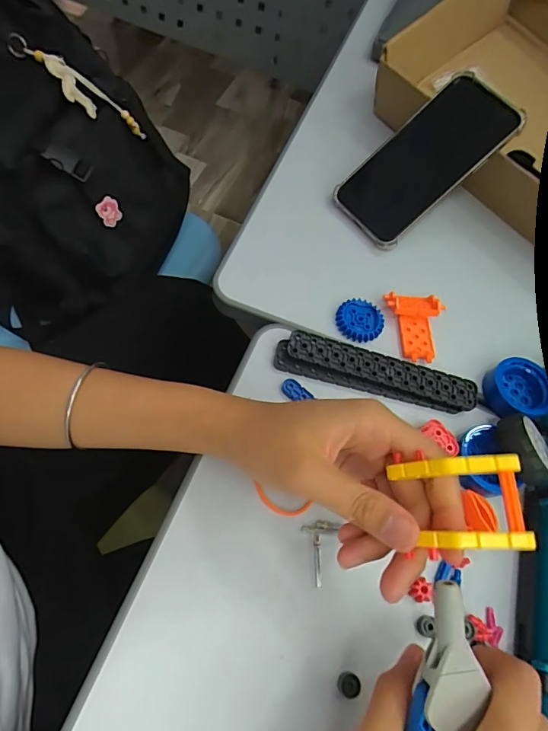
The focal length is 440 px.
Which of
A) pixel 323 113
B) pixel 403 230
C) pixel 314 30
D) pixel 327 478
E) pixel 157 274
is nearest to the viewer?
pixel 327 478

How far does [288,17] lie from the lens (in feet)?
3.382

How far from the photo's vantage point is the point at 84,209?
527mm

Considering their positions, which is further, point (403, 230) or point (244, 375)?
point (403, 230)

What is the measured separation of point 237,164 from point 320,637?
1355 millimetres

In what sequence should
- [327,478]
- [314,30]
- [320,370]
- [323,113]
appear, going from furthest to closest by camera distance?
1. [314,30]
2. [323,113]
3. [320,370]
4. [327,478]

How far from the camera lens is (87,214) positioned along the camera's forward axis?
53.2 cm

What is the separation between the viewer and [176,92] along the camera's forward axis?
1.486 m

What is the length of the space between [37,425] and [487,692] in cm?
29.8

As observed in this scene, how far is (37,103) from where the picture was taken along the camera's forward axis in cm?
49.0

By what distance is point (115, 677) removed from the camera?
0.801 ft

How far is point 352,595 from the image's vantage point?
0.906 feet

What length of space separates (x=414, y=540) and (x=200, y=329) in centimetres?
47.7

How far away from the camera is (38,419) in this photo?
0.993 ft

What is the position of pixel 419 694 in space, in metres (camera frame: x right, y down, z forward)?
(0.064, 0.144, 0.192)

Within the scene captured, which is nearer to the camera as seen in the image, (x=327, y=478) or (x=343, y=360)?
(x=327, y=478)

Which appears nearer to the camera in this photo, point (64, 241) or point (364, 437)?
point (364, 437)

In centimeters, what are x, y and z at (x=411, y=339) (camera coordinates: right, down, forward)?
(11.5, -2.1, 36.6)

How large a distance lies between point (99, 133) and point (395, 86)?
1.165 ft

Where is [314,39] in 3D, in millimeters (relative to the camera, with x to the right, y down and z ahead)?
(106, -844, 1136)

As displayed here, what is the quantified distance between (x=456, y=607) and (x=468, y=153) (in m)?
0.371

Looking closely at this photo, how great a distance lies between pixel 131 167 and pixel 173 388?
401 mm

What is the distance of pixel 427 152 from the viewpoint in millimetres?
409
